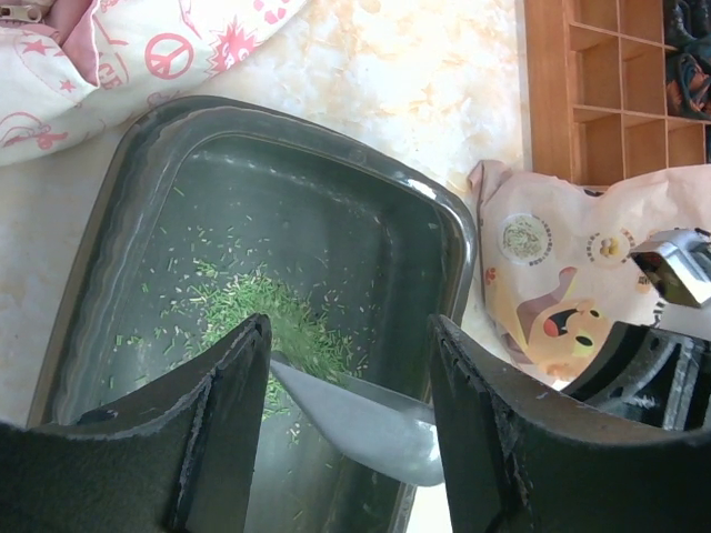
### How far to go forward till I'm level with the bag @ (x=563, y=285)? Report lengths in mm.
182 millimeters

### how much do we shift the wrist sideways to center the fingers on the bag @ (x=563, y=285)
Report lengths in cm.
Right by 19.3 centimeters

